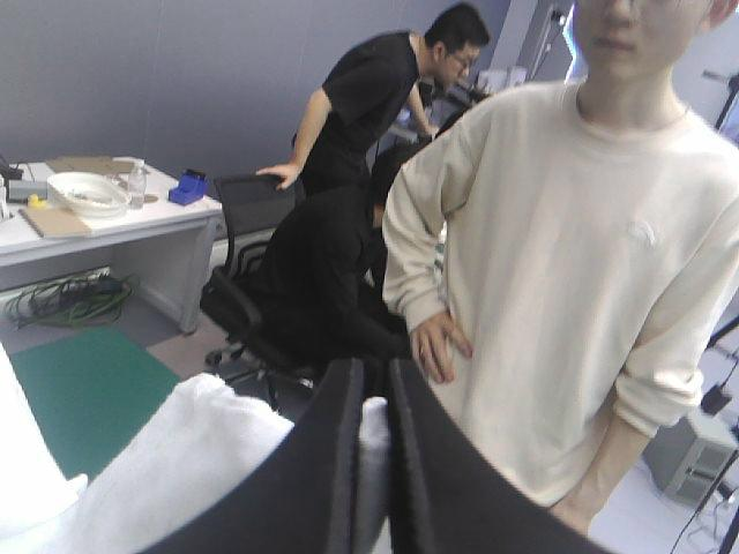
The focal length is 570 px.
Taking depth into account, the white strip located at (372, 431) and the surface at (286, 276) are 1.81 metres apart.
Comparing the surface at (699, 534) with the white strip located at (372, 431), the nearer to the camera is the white strip located at (372, 431).
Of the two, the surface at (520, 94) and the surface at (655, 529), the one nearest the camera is the surface at (520, 94).
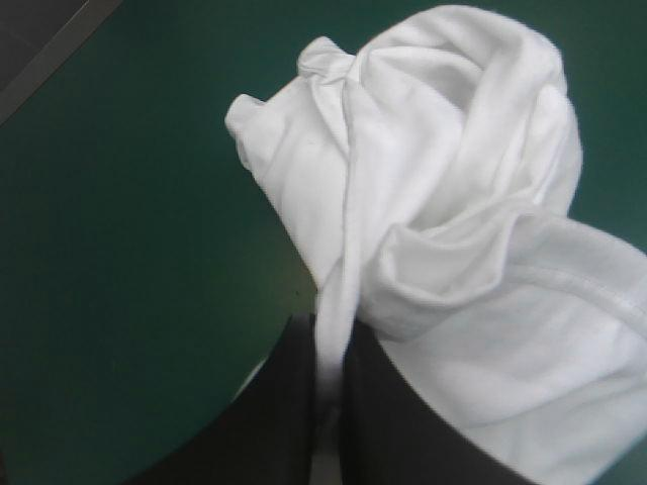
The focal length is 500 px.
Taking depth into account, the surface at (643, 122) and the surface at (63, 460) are 0.47 metres apart.
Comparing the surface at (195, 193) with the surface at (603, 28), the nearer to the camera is the surface at (603, 28).
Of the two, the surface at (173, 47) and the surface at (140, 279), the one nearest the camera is the surface at (140, 279).
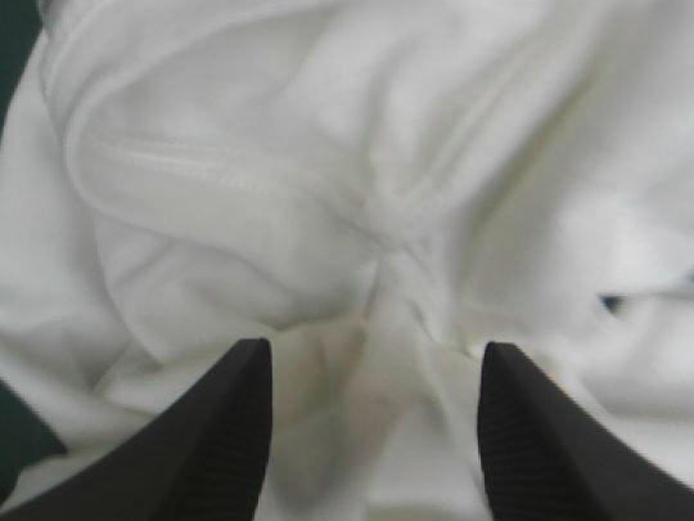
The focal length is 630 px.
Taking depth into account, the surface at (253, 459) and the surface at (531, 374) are 0.05 metres apart.
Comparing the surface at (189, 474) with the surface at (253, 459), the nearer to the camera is the surface at (189, 474).
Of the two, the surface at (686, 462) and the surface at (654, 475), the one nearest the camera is the surface at (654, 475).
